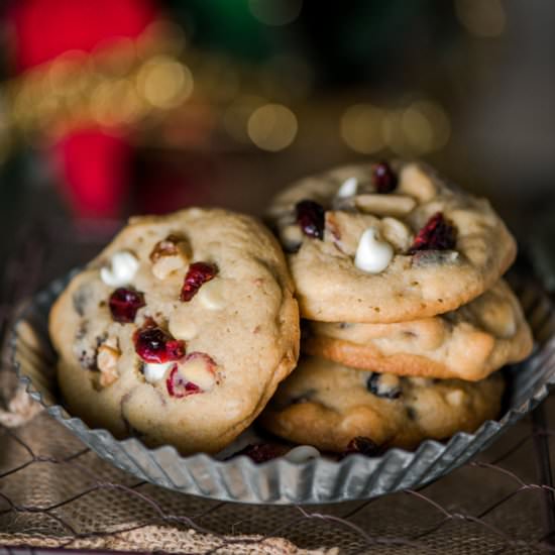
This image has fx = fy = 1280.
Operator: Checking: how far is the white chocolate cranberry cookie at (179, 330) from my camera right now?
Robot: 35.6 centimeters
Operator: So how far away from us is the stack of cookie at (395, 308) in this picture?
Robot: 35.4 centimeters
Operator: the depth at the spot at (507, 467)?
Robot: 39.5 centimeters
Operator: Tell me the distance between the camera and the dried cranberry at (262, 452).
Robot: 36.0 centimeters
Operator: Tell me the distance between the dried cranberry at (262, 452) and the white chocolate cranberry cookie at (179, 330).
Robot: 4.2 centimeters
Operator: camera to the spot at (309, 193) distance pls
Robot: 40.7 centimeters
